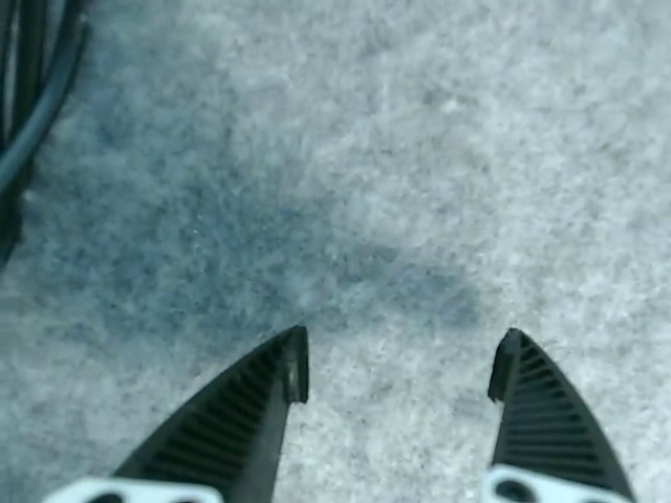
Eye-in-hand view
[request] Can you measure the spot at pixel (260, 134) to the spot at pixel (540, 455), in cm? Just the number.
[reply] 9.8
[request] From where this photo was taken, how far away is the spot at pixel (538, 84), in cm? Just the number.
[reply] 13.3
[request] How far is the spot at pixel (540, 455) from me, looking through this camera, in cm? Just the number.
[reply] 8.3
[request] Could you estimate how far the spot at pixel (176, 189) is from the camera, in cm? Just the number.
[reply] 12.5
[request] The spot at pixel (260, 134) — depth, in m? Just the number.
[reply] 0.126
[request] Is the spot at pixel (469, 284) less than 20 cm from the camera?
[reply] yes
